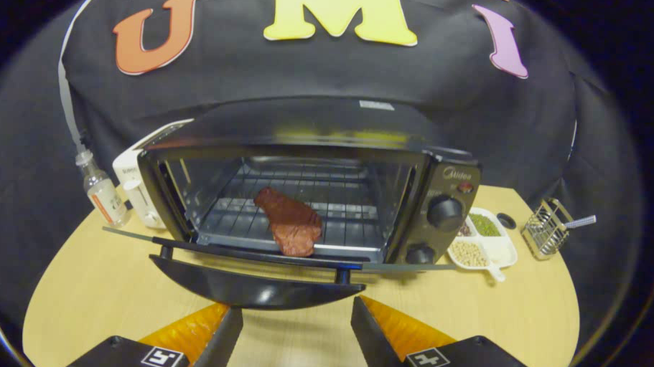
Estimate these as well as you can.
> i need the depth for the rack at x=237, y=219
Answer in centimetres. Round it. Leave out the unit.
30
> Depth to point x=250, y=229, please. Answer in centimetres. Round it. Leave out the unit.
28
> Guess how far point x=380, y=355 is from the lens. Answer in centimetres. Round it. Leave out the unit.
8
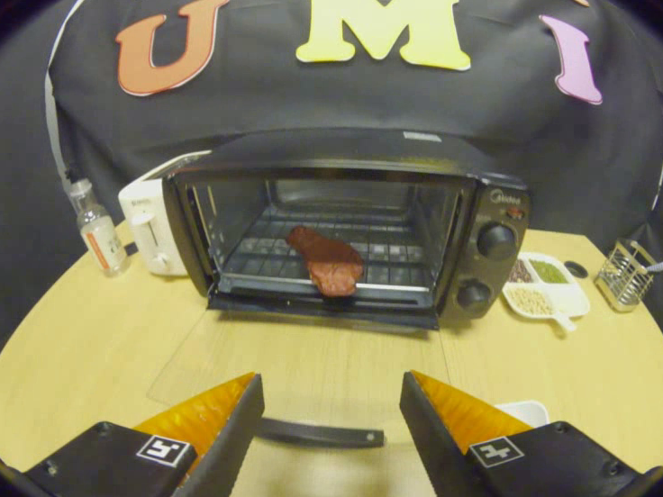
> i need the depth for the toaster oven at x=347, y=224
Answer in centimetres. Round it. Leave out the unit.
43
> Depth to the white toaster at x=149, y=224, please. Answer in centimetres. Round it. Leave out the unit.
33
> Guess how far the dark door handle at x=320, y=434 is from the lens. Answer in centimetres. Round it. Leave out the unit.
17
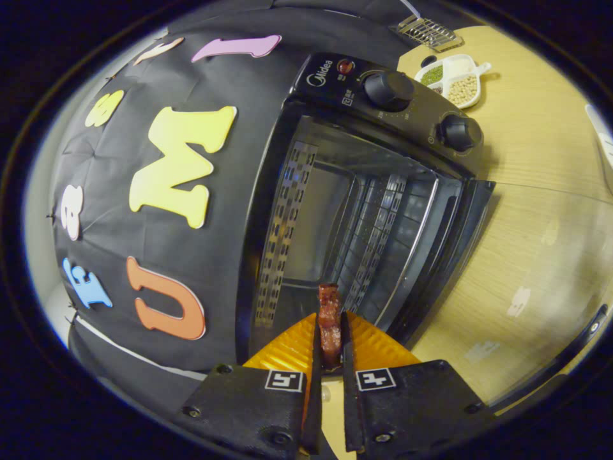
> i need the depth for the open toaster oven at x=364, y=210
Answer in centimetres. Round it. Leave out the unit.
30
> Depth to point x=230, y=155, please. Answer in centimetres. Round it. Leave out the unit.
45
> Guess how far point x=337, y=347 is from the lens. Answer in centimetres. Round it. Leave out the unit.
9
